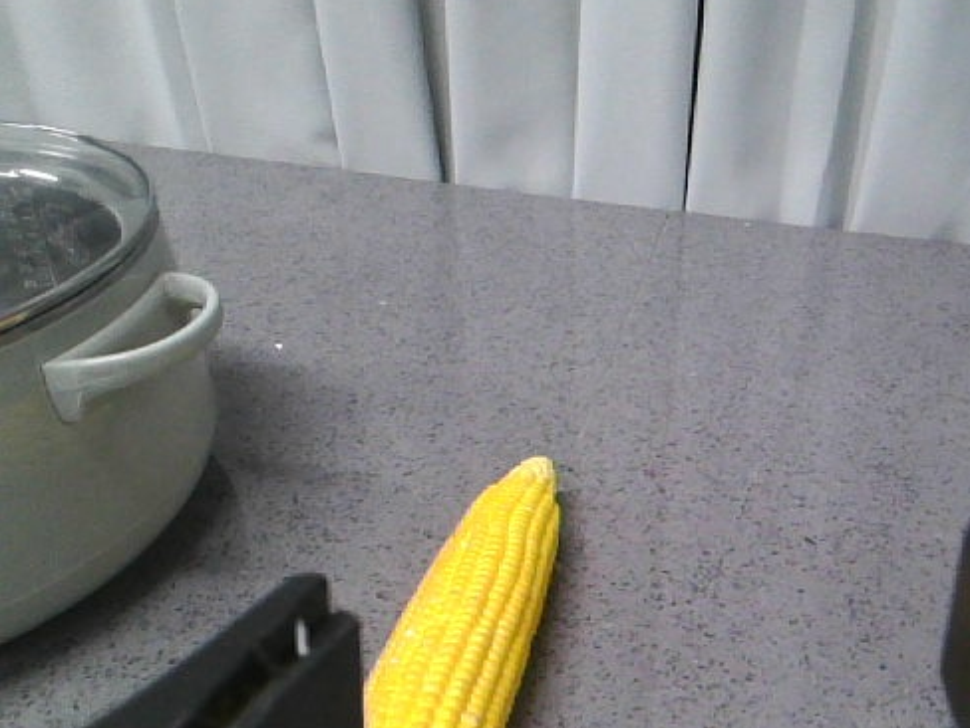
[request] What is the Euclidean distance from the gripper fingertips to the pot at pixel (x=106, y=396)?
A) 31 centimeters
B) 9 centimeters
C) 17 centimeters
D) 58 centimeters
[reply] A
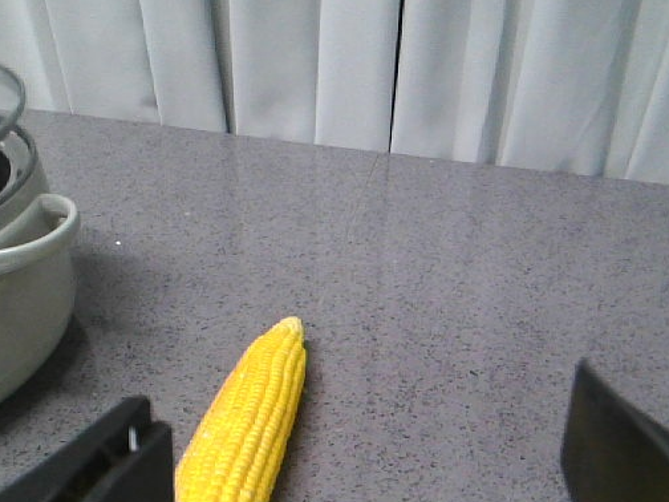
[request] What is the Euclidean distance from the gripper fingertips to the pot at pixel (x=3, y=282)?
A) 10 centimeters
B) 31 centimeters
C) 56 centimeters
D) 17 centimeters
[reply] B
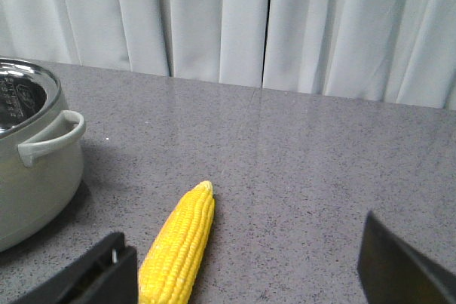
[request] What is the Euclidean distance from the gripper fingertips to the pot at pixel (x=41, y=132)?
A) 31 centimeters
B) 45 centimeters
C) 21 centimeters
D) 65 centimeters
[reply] A
